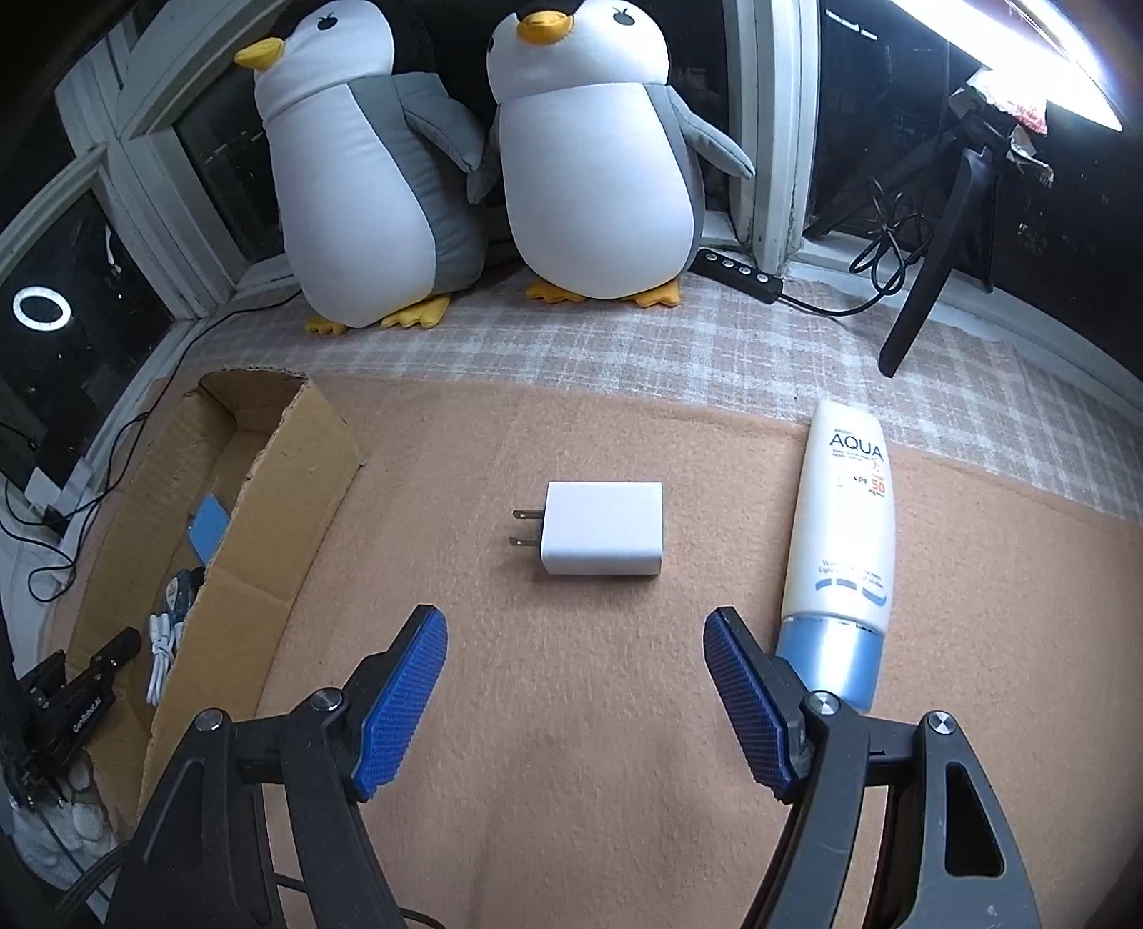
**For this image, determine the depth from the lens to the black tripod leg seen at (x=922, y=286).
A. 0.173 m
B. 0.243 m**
A

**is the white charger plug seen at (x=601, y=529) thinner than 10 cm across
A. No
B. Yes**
B

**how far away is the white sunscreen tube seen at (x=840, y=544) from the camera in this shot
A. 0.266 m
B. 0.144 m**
B

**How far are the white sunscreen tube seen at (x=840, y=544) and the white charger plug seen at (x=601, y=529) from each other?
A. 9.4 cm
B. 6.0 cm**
A

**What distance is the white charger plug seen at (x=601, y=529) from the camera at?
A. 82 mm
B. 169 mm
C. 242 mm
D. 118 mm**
B

